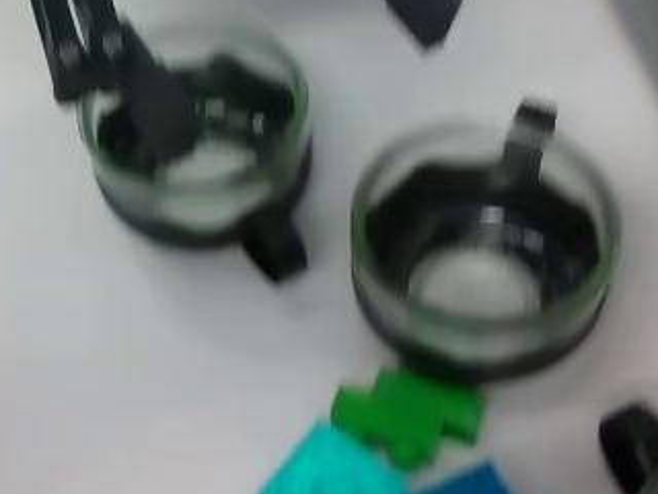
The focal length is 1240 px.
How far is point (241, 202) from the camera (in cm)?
39.2
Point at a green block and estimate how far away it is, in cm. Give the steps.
Position in the image: (461, 408)
Edges: (374, 385), (482, 420)
Size in pixels = sqrt((482 - 374)^2 + (420 - 385)^2) = 114 px
Actual size ≈ 3.1 cm
Distance from the camera = focal length * actual size / size in pixels = 1240 * 3.1 / 114 = 33.7 cm
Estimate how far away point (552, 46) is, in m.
0.437
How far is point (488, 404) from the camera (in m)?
0.362
